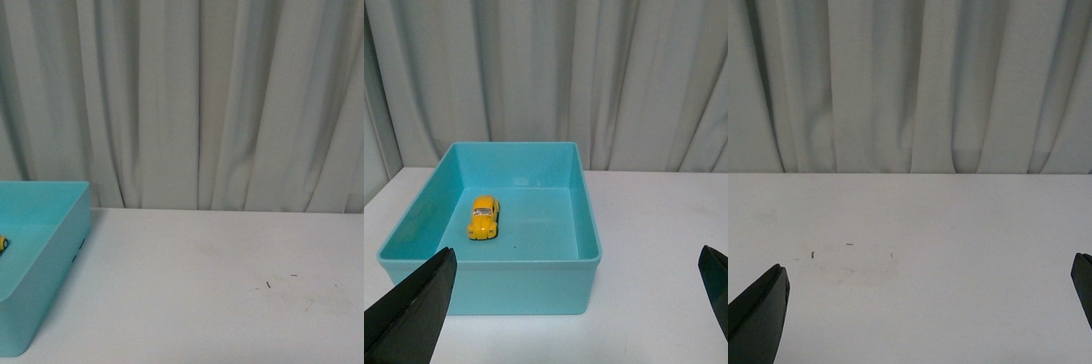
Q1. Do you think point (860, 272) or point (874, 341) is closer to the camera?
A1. Point (874, 341)

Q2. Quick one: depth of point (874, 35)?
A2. 0.512m

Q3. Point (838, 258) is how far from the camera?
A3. 0.471m

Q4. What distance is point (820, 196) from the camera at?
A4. 0.612m

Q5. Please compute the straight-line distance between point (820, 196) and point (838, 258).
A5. 0.172m

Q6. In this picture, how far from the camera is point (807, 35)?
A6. 0.516m

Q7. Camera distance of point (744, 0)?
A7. 0.495m

